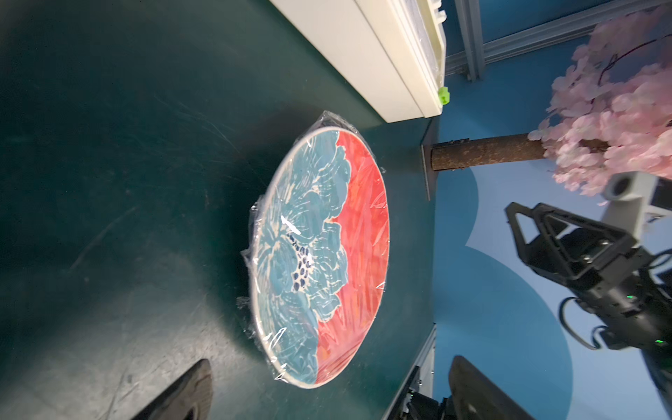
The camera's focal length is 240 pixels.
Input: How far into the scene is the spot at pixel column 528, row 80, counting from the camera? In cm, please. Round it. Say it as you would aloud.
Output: fifty-six centimetres
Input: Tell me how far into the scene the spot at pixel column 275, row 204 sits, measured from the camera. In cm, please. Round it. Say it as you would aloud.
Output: fifteen centimetres
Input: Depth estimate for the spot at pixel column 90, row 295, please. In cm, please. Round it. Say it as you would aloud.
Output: ten centimetres
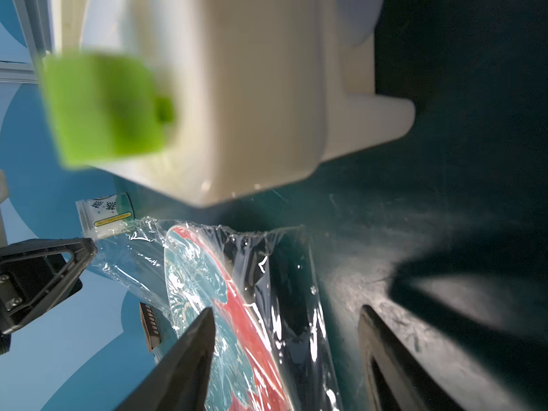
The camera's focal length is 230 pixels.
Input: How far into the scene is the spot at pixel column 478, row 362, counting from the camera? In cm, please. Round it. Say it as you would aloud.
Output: eight centimetres
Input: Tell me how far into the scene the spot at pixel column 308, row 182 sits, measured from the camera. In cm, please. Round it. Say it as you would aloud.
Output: twelve centimetres
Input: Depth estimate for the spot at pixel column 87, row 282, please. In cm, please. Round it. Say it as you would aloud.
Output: sixty-six centimetres
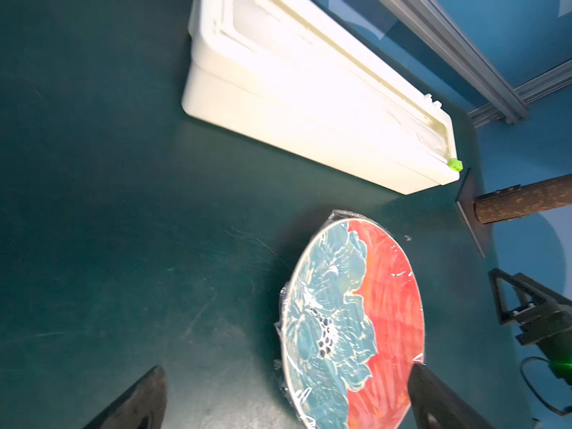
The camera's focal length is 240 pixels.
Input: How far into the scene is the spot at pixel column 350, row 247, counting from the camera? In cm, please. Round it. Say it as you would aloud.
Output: twenty-seven centimetres
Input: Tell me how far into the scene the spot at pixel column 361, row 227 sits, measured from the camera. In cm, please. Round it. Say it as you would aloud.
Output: twenty-seven centimetres
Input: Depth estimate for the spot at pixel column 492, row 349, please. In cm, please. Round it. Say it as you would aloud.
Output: forty-five centimetres
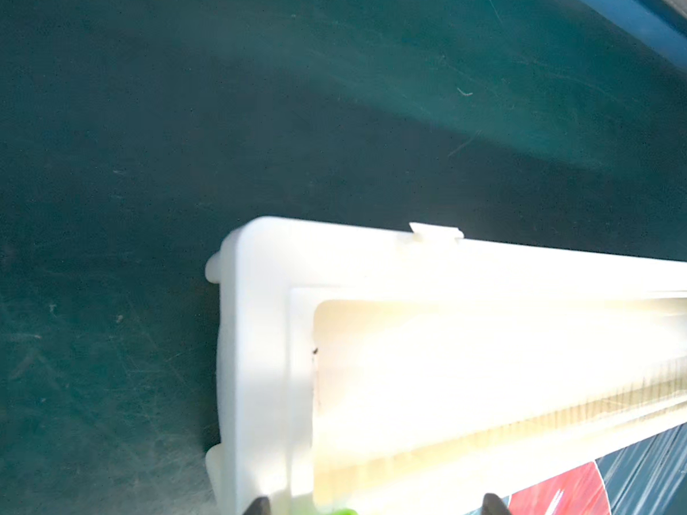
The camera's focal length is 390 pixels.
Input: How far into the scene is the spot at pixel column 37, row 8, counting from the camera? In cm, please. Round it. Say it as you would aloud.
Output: fourteen centimetres
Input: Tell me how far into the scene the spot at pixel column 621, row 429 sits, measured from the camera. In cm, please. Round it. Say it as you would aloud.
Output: eighteen centimetres
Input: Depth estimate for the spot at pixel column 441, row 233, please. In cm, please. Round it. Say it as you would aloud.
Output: thirteen centimetres
